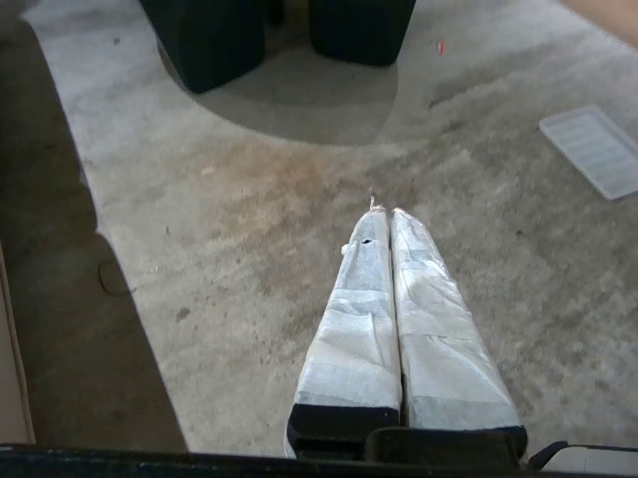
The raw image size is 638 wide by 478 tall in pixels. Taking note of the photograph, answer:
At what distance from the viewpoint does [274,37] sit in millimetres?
1267

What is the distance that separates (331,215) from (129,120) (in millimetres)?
570

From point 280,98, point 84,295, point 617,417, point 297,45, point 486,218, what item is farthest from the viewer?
point 297,45

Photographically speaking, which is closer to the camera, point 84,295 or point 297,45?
point 84,295

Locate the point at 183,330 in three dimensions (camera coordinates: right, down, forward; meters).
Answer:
(-0.237, 0.163, 0.770)

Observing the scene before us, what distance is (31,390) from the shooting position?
2.352 ft

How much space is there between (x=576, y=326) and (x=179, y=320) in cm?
72.3

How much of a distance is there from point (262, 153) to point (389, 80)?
0.424 meters

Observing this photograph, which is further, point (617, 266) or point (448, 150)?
point (448, 150)

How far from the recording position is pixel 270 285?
2.680 feet

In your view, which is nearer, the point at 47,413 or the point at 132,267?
the point at 47,413

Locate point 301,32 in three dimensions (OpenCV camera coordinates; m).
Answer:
(-0.050, -0.612, 1.282)

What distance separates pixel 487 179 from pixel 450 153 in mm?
109

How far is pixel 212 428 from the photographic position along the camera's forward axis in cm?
67.7

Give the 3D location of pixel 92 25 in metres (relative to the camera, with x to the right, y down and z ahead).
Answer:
(-0.665, -0.631, 1.314)

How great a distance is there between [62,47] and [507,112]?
1.233 metres

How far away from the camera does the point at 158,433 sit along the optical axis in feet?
2.219

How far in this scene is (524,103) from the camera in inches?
43.47

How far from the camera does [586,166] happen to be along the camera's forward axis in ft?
3.193

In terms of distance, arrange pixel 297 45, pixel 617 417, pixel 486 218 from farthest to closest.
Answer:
pixel 297 45 → pixel 486 218 → pixel 617 417

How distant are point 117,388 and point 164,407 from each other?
0.290 feet

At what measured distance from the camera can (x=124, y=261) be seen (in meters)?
0.851

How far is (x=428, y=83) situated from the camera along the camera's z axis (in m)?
1.149
